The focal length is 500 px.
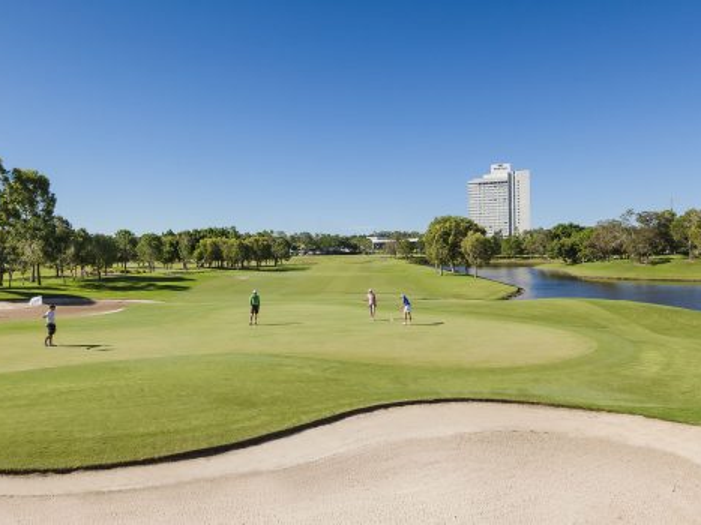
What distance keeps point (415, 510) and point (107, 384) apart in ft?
34.8

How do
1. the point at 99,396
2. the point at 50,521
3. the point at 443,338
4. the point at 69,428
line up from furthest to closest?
the point at 443,338 → the point at 99,396 → the point at 69,428 → the point at 50,521

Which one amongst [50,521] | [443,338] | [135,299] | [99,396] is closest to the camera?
[50,521]

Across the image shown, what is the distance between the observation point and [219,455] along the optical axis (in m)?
11.4

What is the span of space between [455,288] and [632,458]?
67.8 meters

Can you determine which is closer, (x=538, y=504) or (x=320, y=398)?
(x=538, y=504)

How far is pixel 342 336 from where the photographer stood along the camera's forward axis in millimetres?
25479

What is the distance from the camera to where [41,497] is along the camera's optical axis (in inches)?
371

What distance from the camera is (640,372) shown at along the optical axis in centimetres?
1981

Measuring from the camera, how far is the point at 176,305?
150 ft

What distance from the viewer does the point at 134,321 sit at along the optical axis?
111ft

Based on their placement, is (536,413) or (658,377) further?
(658,377)

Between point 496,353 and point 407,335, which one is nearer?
point 496,353

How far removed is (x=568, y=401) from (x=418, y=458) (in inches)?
246

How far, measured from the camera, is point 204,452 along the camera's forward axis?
11310mm

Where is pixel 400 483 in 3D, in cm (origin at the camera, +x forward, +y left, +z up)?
(1068, -100, -463)

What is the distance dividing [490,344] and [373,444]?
510 inches

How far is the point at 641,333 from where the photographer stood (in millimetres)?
29914

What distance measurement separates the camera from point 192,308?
41.1 metres

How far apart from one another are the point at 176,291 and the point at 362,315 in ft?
155

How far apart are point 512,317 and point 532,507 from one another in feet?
87.2

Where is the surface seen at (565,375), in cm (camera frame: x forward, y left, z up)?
(1890, -763, -408)

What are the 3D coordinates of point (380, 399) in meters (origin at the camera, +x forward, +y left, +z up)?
(15.08, -0.83, -4.07)
